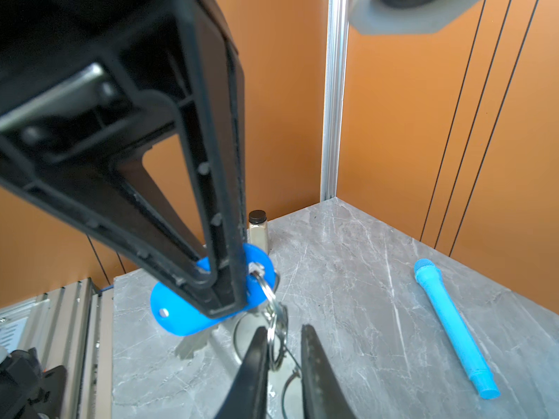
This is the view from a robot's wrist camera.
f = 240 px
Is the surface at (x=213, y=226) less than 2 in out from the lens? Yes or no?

no

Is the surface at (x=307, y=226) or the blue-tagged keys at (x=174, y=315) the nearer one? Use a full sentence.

Checking the surface at (x=307, y=226) against the blue-tagged keys at (x=174, y=315), the one with less depth is the blue-tagged keys at (x=174, y=315).

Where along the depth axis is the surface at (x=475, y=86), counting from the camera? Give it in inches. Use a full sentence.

The surface at (x=475, y=86) lies at roughly 17.4 in from the camera.

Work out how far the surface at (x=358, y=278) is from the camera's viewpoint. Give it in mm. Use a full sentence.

Measured from the camera, the surface at (x=358, y=278) is 528 mm away.

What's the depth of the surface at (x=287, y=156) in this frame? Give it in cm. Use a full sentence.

The range from the camera to the surface at (x=287, y=156) is 73.2 cm.

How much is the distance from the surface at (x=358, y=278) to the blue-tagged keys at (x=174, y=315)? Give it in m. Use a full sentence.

The distance from the surface at (x=358, y=278) to the blue-tagged keys at (x=174, y=315) is 0.501 m.

